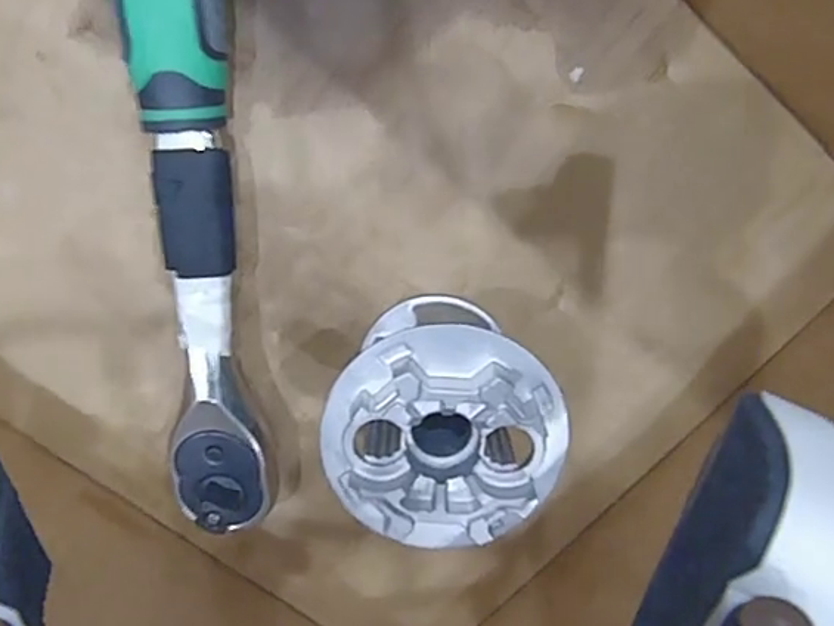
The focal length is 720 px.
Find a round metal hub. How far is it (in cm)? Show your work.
Pixel: (442, 428)
Edges: (368, 528), (513, 342)
Size in pixels = √((513 - 368)² + (528 - 342)²) = 236 px
Real size ≈ 5.8 cm
Distance from the camera = focal length × real size / size in pixels = 720 × 5.8 / 236 = 17.7 cm
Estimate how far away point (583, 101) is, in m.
0.19
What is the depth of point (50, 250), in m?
0.21
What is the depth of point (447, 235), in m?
0.21
